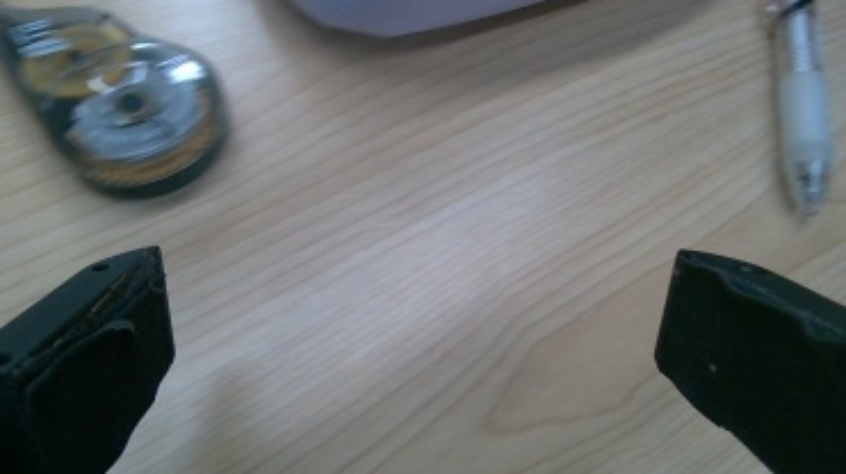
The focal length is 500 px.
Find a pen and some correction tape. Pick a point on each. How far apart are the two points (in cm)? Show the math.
Pen: at (810, 153), depth ≈ 14.9 cm
Correction tape: at (121, 92), depth ≈ 14.0 cm
Offset in the image plane ≈ 20.5 cm
Depth offset = 14.9 - 14.0 = 0.9 cm
Straight-line distance = √(offset in the image plane² + depth offset²) = √(20.5² + 0.9²) = 20.5 cm
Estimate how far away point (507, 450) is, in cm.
11.4
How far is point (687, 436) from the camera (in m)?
0.117
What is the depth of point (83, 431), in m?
0.063
